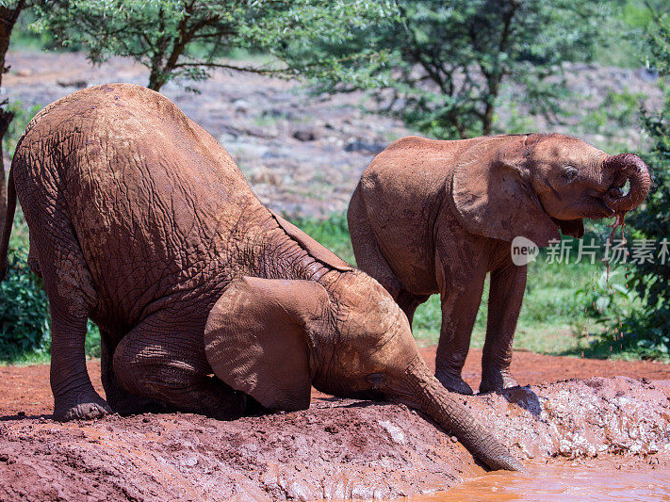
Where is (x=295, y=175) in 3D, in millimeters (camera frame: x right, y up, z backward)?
(-909, 1731, -39255)

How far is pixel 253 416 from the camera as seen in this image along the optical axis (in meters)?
11.5

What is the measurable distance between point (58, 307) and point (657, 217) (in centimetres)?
1055

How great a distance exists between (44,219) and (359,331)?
2273mm

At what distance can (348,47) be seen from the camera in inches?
1309

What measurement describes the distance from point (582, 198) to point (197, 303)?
9.77 ft

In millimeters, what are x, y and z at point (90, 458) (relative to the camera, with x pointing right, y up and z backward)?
(-1286, -1092, -9014)

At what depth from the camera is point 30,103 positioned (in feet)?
133

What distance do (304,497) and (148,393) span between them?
2098mm

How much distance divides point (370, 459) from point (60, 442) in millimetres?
2100

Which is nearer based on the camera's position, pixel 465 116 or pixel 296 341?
pixel 296 341

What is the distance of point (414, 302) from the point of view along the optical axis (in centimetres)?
1582

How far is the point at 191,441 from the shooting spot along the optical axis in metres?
10.1

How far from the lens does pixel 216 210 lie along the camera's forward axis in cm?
1175

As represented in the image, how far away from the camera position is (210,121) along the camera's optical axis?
1732 inches

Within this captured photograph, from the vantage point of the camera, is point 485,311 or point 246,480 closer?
point 246,480

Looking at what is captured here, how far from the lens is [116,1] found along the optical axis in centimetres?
1743

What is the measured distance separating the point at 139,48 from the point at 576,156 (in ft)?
48.1

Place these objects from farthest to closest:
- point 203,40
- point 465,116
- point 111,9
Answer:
point 465,116
point 203,40
point 111,9

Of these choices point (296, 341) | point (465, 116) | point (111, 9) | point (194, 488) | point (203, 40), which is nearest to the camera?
point (194, 488)

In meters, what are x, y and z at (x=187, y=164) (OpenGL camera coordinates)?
(-1.02, 0.60, -11.80)

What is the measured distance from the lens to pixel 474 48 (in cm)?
3586

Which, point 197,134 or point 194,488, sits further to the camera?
point 197,134
